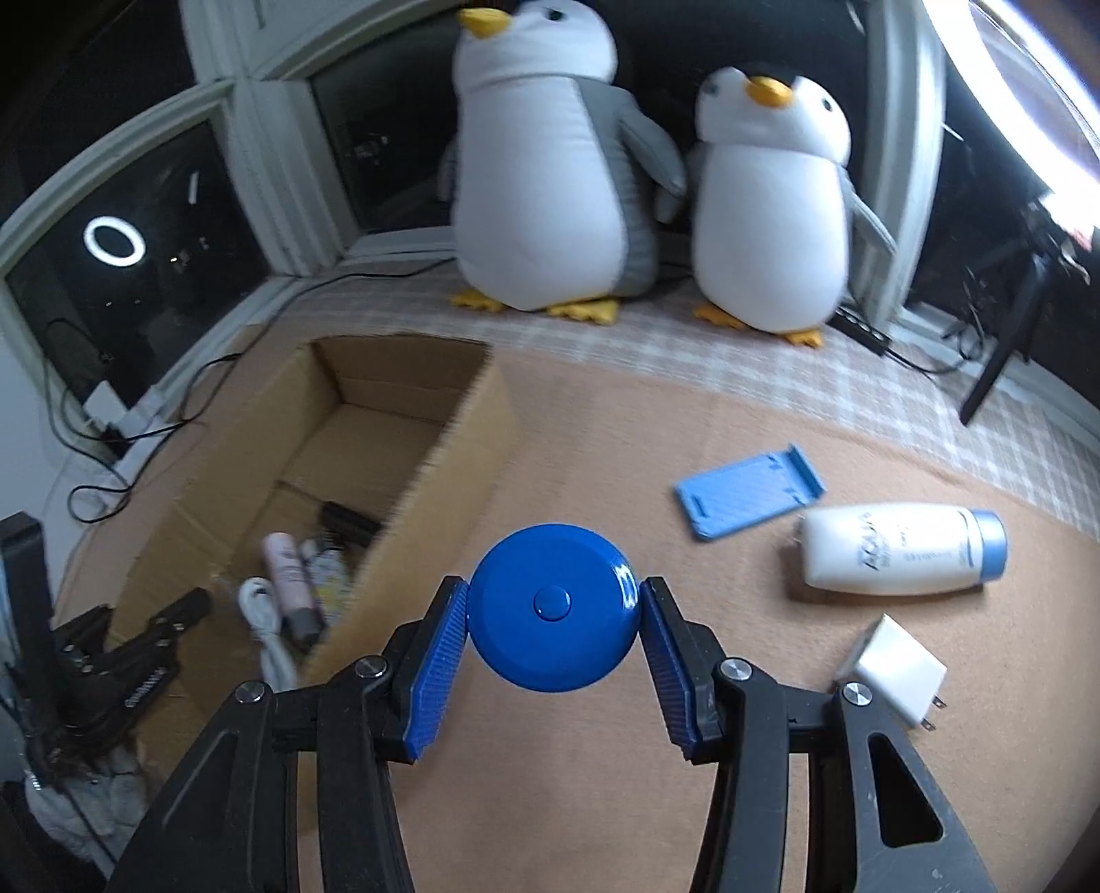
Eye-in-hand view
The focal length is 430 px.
i need the depth for the white bottle located at column 892, row 547
Around 14.8 centimetres.
For my depth test, please say which of the cardboard box and the white charger is the farther object.
The cardboard box.
Does the round blue tape measure measure less than 2 centimetres from side to side?
No.
